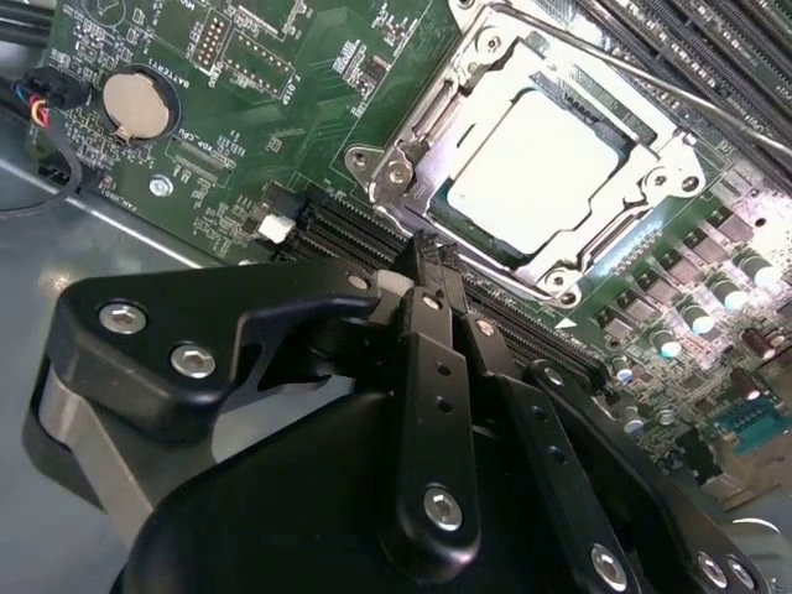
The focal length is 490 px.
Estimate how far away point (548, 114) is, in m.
0.143
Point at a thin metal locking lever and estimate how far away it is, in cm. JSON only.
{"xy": [656, 81], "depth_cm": 14.2}
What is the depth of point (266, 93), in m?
0.150
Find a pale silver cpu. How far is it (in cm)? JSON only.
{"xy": [545, 160], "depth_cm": 15.0}
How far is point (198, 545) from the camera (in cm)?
5.2
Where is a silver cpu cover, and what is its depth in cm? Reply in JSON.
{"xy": [663, 160], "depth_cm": 15.4}
